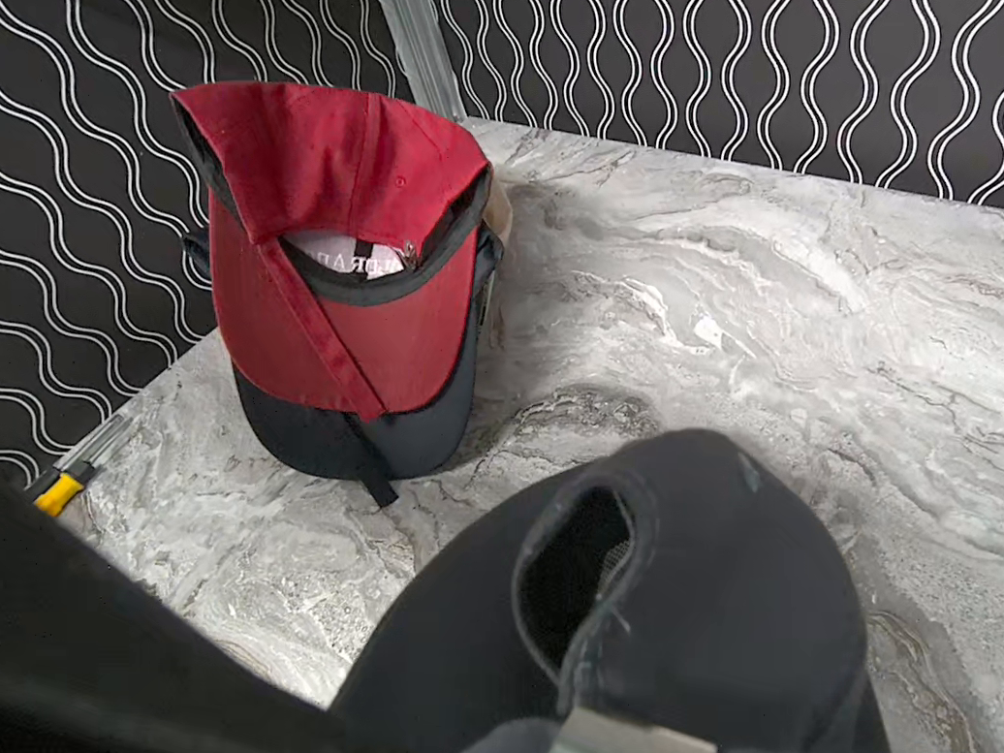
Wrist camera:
Question: Hey, how wide's the red cap (cm)?
Answer: 16.6

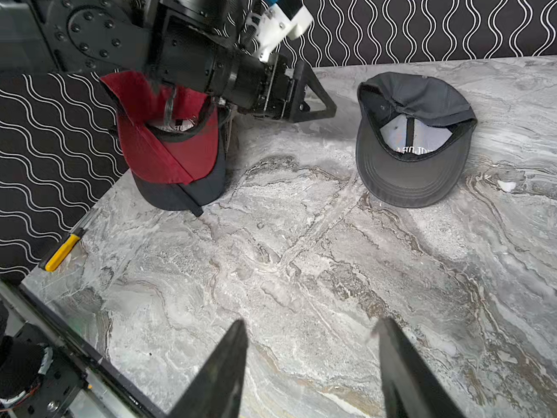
Question: Hey, how wide's the cap at (409, 169) (cm)?
Answer: 16.9

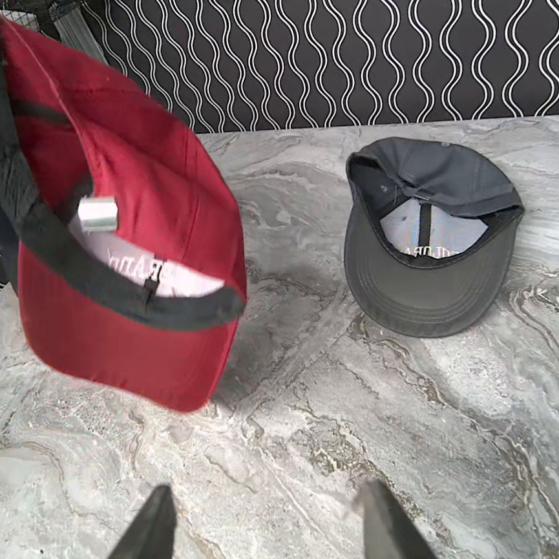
Question: Hey, how wide's the baseball cap at (435, 200) (cm)?
Answer: 16.8

